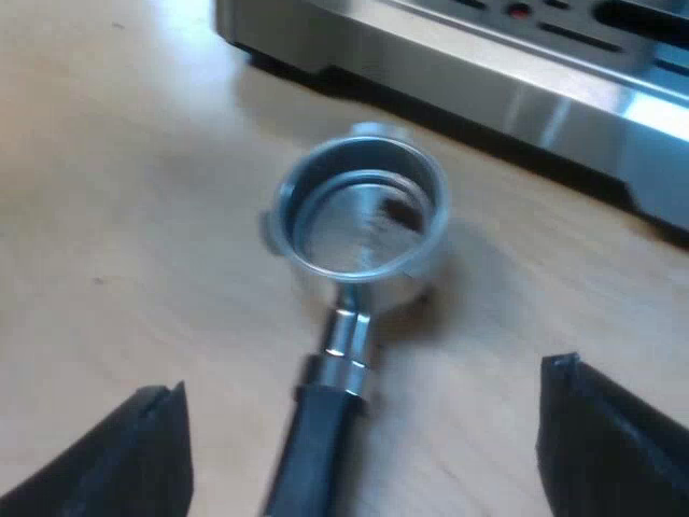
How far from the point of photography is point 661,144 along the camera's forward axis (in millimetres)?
244

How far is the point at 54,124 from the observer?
35.8 centimetres

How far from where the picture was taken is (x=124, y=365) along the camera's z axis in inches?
10.54

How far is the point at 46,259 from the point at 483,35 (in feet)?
0.715

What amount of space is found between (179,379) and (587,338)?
0.524ft

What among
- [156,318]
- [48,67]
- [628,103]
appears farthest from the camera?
[48,67]

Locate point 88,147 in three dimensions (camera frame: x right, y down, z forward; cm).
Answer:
(-13.8, -6.4, 34.5)

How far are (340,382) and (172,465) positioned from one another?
0.115 meters

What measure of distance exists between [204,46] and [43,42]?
10.4 centimetres

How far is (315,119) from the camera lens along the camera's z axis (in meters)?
0.339

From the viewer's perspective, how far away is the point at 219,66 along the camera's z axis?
0.372 meters

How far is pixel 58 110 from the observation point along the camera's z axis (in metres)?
0.364

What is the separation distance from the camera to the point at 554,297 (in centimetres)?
26.5

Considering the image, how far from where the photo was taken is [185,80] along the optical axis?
368 mm

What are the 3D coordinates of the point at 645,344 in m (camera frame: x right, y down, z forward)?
(0.110, 0.028, 0.250)

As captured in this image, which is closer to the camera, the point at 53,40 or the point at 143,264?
the point at 143,264

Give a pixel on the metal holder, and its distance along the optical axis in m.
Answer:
(361, 215), 0.239 m

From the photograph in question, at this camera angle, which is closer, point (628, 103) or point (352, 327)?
point (352, 327)
